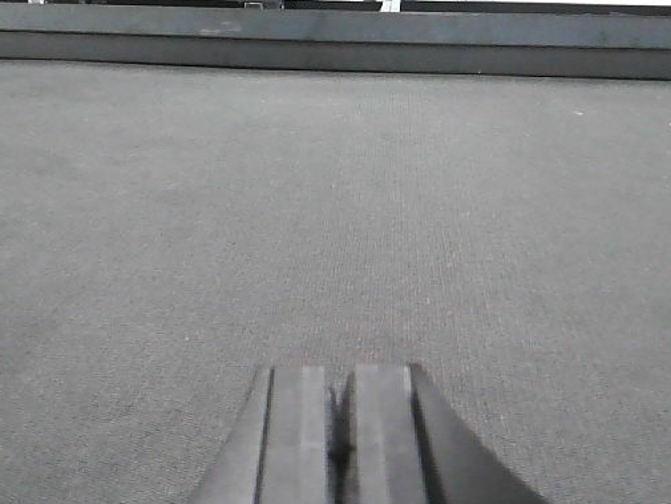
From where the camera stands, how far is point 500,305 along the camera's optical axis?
394mm

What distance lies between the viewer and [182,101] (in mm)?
775

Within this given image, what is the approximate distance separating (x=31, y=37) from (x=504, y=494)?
1027mm

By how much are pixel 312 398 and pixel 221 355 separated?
0.254 metres

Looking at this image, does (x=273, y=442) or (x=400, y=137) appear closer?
(x=273, y=442)

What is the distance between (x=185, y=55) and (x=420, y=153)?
1.518 ft

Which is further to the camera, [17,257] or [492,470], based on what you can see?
[17,257]

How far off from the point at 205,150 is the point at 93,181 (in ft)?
0.376

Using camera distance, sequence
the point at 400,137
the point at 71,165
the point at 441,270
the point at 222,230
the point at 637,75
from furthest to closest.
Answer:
the point at 637,75 → the point at 400,137 → the point at 71,165 → the point at 222,230 → the point at 441,270

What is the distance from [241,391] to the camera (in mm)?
321

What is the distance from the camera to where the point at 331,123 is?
710mm

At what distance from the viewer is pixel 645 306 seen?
0.395 m

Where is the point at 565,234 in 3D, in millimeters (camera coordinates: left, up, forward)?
(-167, 13, 478)

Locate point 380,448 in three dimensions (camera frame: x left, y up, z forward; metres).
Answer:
(-0.007, -0.031, 0.106)

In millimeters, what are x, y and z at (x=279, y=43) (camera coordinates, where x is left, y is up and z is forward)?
(78, 293, 909)

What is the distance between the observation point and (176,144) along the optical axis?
2.121 ft

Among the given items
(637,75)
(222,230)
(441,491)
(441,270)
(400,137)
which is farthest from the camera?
(637,75)

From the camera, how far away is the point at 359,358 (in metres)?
0.347

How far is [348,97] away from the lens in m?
0.798

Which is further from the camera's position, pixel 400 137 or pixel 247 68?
pixel 247 68

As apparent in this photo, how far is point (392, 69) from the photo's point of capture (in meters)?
0.908

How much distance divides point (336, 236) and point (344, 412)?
1.221 feet

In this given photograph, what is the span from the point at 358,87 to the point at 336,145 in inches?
8.88
